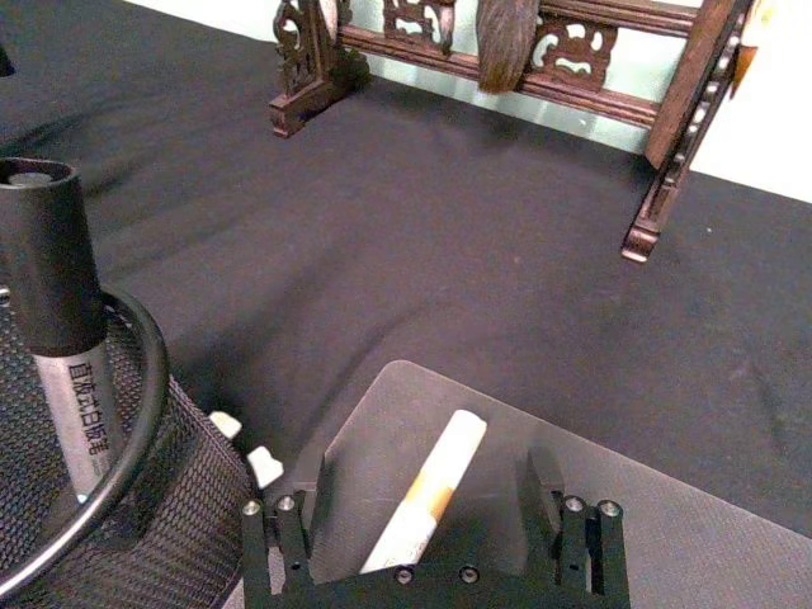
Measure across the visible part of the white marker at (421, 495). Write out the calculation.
Actual size ≈ 1.5 cm
Edges: (409, 488), (444, 509)
Size in pixels = √((444 - 409)² + (509 - 488)²) = 41 px
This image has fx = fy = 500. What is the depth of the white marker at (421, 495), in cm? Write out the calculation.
Depth = focal length · actual size / size in pixels = 500 · 1.5 / 41 = 18.3 cm
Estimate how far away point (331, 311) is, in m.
0.25
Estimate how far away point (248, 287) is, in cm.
26.6
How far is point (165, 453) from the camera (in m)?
0.15
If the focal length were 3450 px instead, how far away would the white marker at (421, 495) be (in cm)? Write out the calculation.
Depth = focal length · actual size / size in pixels = 3450 · 1.5 / 41 = 126.2 cm
